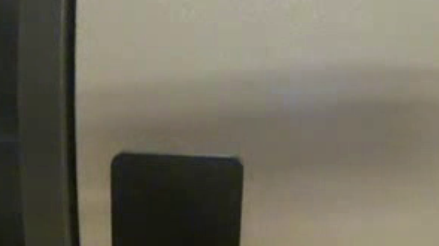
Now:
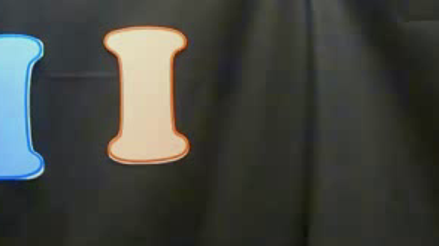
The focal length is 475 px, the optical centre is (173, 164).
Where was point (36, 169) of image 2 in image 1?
hidden
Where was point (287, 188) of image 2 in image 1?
out of view
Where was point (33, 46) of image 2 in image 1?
hidden
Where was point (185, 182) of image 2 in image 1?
out of view
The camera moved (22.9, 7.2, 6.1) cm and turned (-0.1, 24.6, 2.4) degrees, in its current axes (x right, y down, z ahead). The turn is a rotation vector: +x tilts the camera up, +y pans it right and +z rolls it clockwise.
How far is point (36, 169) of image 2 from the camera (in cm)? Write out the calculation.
Same point in image 1: hidden, so can't triangulate
Depth by eye ≈ 80.4 cm
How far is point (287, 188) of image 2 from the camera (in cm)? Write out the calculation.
Same point in image 1: out of view, so can't triangulate
Depth by eye ≈ 87.0 cm
